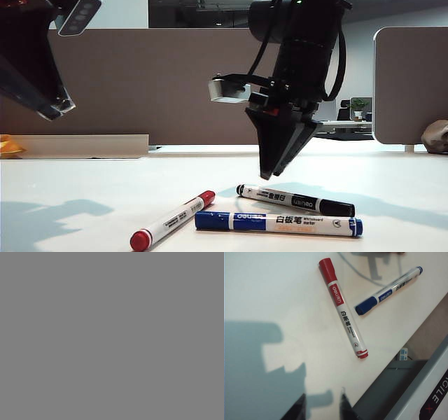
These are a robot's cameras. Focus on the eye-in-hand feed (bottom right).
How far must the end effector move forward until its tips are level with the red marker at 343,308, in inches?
approximately 5.6 in
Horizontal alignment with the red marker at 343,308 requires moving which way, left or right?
right
